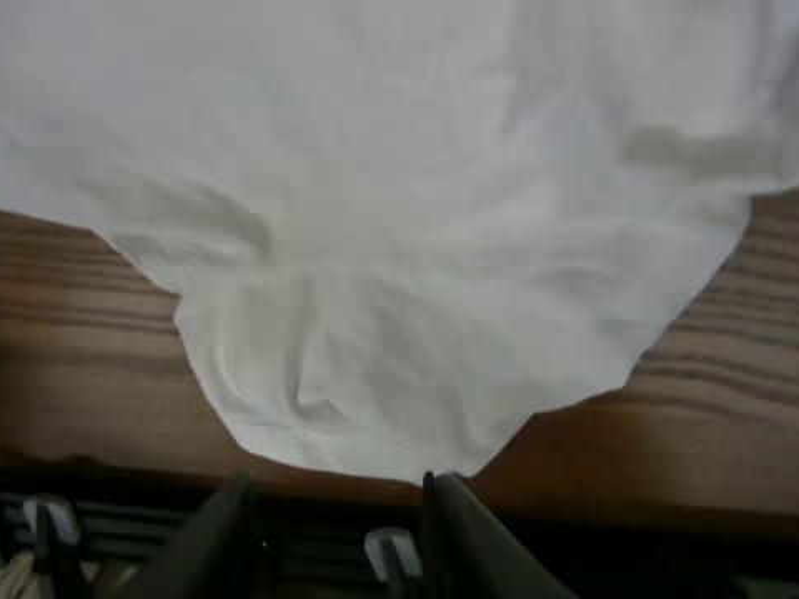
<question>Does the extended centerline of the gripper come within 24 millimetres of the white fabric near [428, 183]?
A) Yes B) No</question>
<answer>B) No</answer>
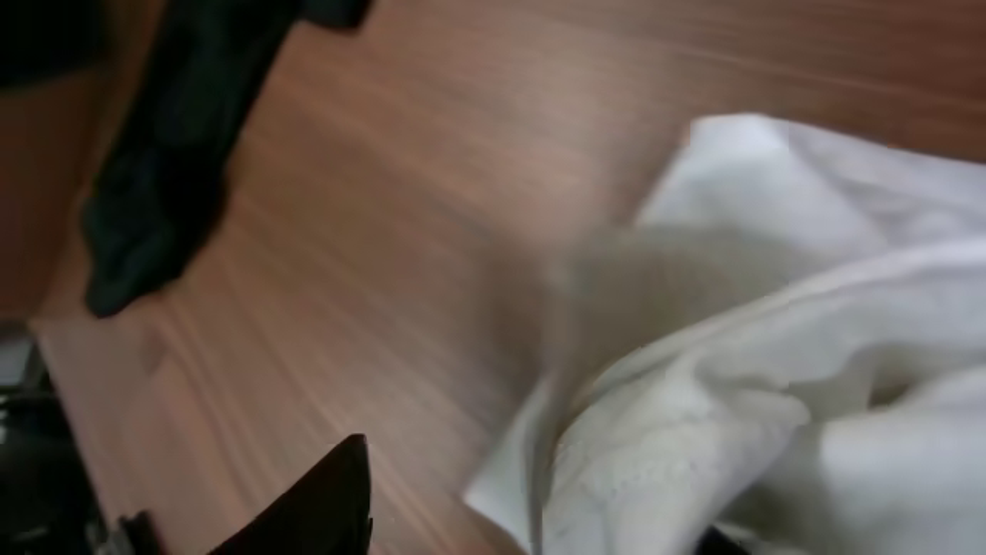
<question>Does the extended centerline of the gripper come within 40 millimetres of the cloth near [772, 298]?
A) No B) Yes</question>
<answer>A) No</answer>
